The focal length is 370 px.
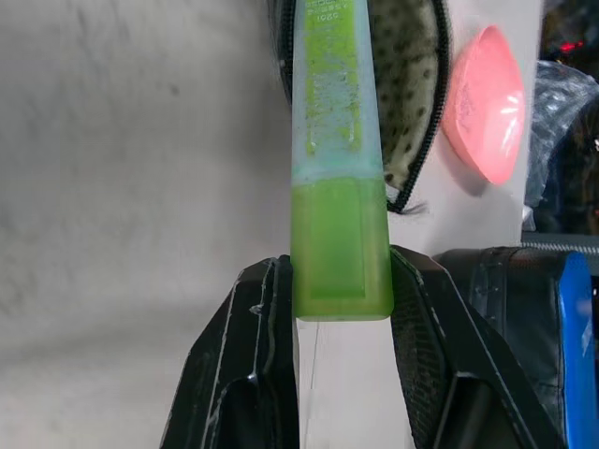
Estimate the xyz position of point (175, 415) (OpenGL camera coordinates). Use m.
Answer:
(-0.018, -0.029, -0.056)

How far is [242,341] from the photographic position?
0.208 feet

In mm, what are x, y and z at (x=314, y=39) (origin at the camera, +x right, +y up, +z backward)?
(6, 55, -110)

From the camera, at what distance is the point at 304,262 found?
9.0 centimetres

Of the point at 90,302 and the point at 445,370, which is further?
the point at 90,302

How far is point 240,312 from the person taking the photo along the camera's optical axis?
6.9cm

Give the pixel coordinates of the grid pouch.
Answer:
(412, 102)

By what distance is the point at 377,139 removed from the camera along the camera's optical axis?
102 millimetres

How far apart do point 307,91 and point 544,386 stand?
0.951ft

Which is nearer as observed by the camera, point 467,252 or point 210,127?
point 210,127

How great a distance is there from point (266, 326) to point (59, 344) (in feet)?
0.465

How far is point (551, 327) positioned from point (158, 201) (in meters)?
0.289

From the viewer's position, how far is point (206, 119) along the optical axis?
0.207 metres

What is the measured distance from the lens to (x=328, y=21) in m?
0.111

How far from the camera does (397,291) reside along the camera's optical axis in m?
0.085

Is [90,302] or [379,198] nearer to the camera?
[379,198]

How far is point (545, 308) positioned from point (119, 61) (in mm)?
324

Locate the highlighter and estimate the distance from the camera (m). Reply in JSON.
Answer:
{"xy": [337, 140], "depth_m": 0.099}

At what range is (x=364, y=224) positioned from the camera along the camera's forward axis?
91 millimetres
